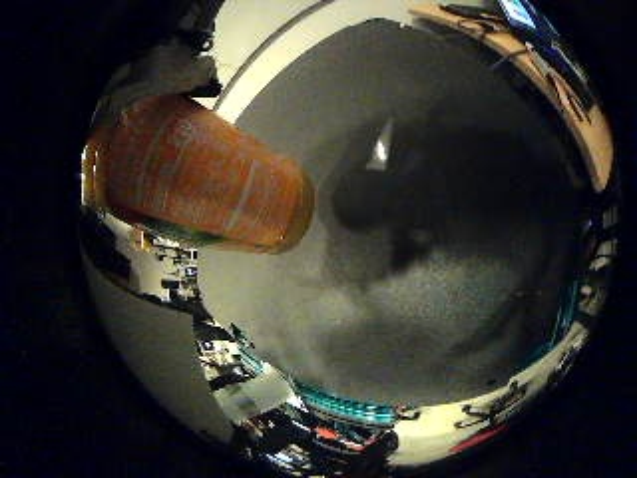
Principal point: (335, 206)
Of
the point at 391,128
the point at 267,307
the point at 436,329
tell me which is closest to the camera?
the point at 436,329

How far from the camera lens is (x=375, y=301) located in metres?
0.12

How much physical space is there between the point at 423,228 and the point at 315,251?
11.3 cm

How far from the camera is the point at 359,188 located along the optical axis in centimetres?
15.7

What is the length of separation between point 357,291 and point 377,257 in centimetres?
3.9

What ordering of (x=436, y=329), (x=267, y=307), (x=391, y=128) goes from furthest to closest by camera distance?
(x=267, y=307), (x=391, y=128), (x=436, y=329)

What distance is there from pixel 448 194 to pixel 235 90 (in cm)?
90.9

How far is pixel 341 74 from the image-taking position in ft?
0.78

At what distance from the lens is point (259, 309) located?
0.19 meters

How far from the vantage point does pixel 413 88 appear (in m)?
0.16

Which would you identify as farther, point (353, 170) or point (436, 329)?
point (353, 170)

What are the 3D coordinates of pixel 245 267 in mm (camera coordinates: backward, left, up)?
(-220, 165, -109)

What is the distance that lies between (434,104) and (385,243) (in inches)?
6.47

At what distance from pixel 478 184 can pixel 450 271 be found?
0.252ft

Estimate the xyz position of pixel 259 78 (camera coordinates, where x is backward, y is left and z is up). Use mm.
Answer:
(-509, 380, 575)

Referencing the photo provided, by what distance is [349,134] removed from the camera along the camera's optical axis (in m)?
0.18

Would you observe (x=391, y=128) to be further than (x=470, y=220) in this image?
Yes

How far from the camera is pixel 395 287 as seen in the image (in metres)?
0.12

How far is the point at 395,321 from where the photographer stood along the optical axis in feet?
0.36

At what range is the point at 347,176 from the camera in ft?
0.55

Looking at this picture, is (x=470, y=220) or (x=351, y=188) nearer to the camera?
(x=470, y=220)

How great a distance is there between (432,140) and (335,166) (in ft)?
0.37

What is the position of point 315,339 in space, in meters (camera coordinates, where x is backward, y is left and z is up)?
(-0.137, 0.031, -0.157)
